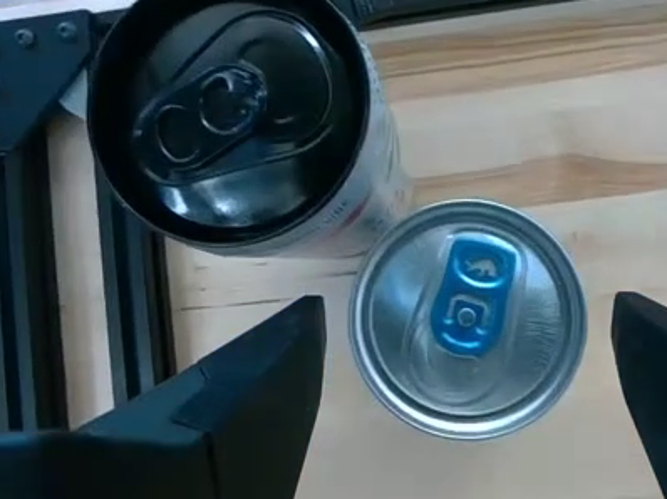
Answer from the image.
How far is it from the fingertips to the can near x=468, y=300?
Around 0.019 meters
